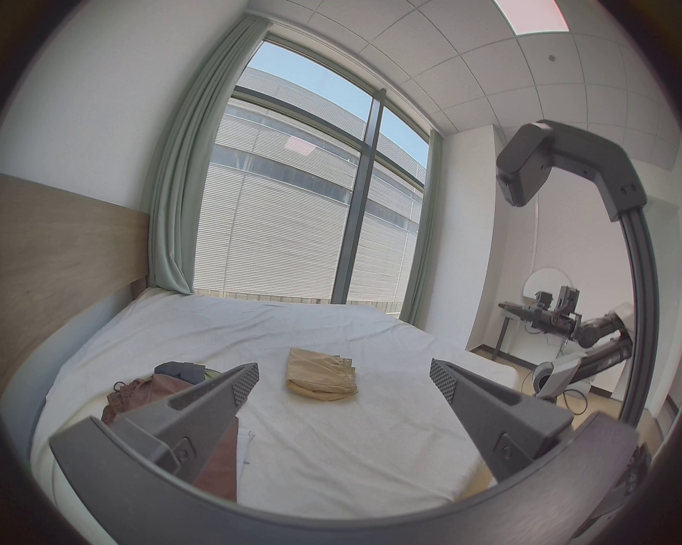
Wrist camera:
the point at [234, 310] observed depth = 102 cm
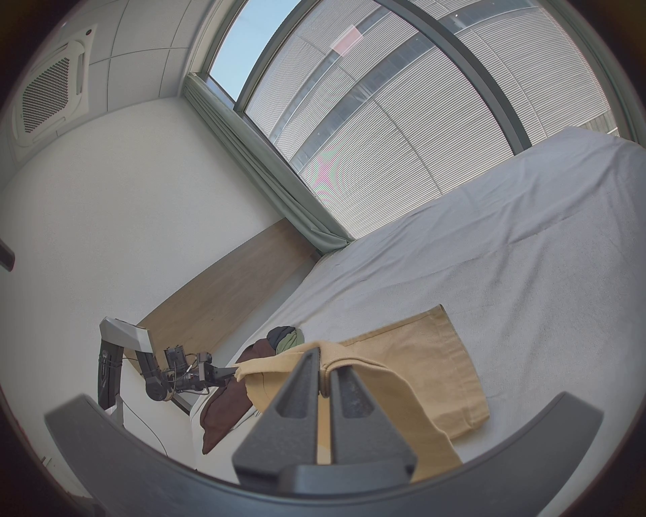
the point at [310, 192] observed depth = 125 cm
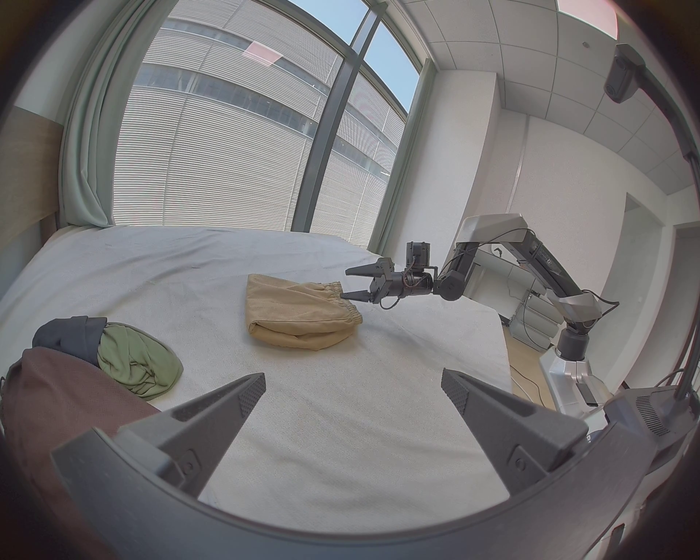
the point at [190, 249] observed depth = 55 cm
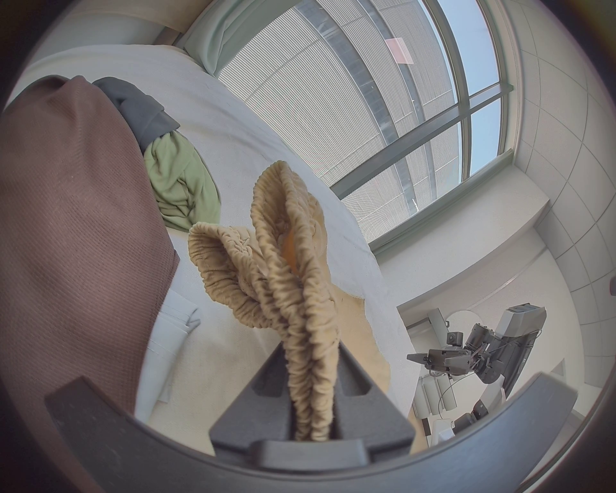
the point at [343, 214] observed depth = 115 cm
